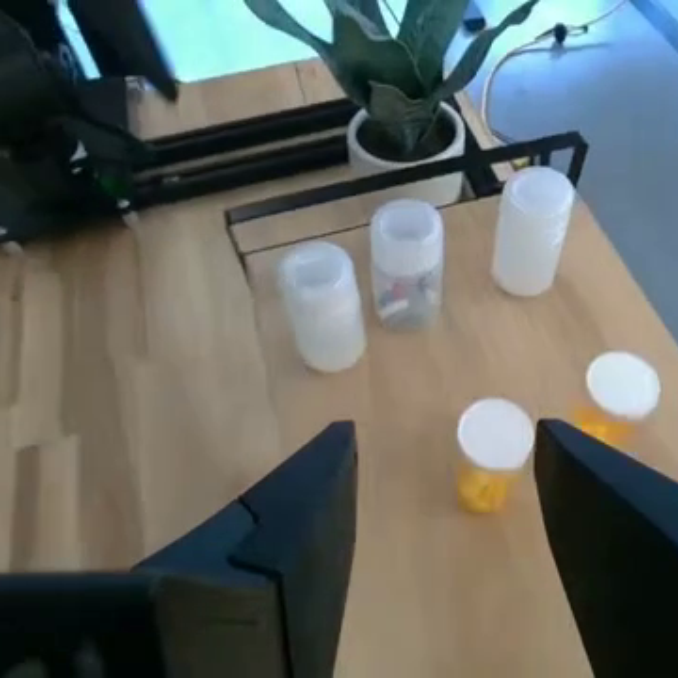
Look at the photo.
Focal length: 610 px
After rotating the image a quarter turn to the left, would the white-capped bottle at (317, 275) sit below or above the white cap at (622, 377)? below
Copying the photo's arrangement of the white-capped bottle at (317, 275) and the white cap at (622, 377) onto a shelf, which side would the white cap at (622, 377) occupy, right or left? right
